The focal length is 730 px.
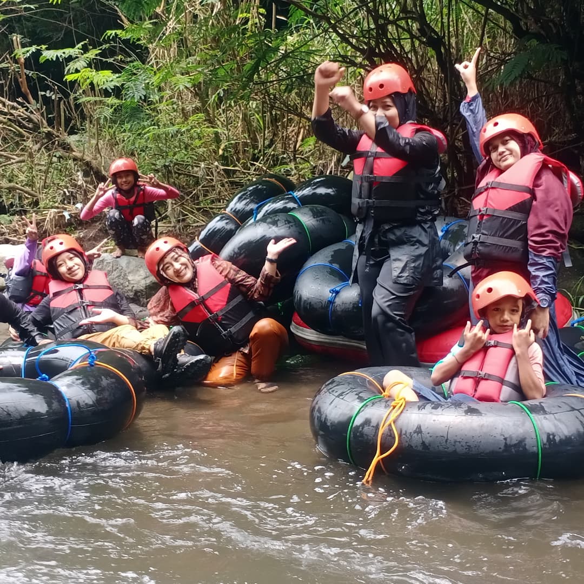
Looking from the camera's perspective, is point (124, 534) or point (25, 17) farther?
point (25, 17)

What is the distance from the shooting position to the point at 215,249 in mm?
6758

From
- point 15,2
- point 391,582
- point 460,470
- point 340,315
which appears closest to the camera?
point 391,582

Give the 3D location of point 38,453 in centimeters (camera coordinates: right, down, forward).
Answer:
(-141, 90, 404)

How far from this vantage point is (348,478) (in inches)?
149

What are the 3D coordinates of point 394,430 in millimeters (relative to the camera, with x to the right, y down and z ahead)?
(506, 682, 3598)

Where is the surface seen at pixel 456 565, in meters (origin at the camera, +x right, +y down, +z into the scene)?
(0.65, 1.09, 2.91)

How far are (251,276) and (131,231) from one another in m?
2.05

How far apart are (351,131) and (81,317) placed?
257 centimetres

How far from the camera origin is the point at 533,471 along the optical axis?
3.53 meters

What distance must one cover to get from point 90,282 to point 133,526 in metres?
2.95

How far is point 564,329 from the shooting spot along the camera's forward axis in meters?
5.05

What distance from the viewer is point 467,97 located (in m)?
4.45

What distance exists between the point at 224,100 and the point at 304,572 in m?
7.27

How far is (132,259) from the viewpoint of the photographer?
7.52 metres

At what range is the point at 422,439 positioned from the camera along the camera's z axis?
3.54 m

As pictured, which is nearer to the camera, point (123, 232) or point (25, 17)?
point (123, 232)

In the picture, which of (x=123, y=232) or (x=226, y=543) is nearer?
(x=226, y=543)

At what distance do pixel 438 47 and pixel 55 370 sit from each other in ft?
14.5

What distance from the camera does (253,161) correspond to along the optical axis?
31.0 feet

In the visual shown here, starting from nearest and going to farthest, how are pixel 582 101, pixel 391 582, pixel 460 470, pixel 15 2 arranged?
pixel 391 582
pixel 460 470
pixel 582 101
pixel 15 2

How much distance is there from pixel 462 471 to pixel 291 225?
10.1 feet

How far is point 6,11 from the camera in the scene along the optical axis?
1289cm
